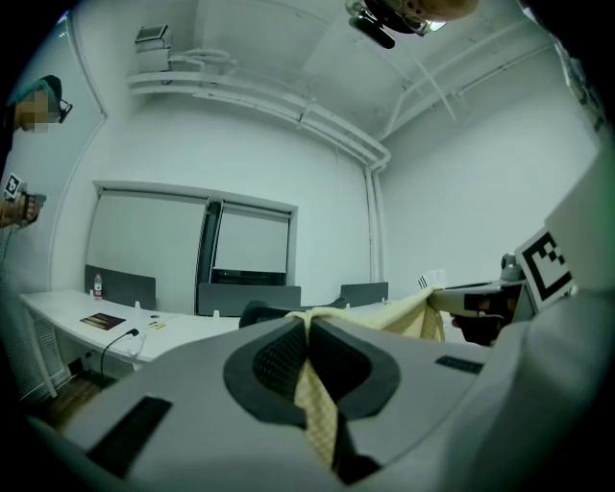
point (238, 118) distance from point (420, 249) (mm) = 2587
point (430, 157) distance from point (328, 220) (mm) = 1633
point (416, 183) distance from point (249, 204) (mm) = 2043
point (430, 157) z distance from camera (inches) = 53.5
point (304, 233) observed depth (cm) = 137.7
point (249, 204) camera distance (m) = 1.316
